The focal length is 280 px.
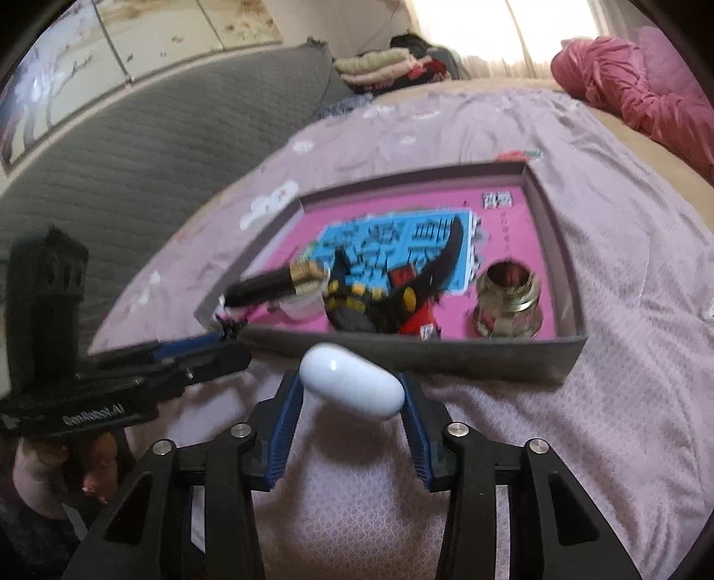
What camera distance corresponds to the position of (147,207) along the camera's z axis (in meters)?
0.604

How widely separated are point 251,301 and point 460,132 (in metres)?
0.471

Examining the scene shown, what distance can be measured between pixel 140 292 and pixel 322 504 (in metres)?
0.510

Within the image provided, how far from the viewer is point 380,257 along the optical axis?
236 millimetres

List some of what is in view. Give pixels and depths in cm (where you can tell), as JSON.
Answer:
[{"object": "grey shallow box", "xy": [446, 353], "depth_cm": 12.9}, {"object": "white oval case", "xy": [353, 384], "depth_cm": 9.8}, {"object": "grey padded headboard", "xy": [134, 156]}, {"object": "brass fitting", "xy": [509, 299], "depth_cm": 12.1}]

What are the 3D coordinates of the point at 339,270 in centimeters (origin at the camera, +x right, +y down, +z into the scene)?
(-1.1, -2.9, 22.6)

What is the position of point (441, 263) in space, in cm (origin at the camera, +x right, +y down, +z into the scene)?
(5.7, -2.7, 16.7)

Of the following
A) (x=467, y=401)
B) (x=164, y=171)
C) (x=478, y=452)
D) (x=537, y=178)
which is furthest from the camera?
(x=164, y=171)

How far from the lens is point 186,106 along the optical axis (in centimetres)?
65.3

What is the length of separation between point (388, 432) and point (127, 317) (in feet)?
1.653

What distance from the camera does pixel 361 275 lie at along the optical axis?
229 millimetres

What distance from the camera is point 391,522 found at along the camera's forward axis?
0.105 metres

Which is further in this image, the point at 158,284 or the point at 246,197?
the point at 246,197

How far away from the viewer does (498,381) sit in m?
0.130

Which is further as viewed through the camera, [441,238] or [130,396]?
[441,238]

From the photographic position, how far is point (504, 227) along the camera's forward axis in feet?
0.669

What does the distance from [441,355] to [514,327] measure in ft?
0.140

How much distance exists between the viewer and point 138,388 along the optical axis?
87 millimetres
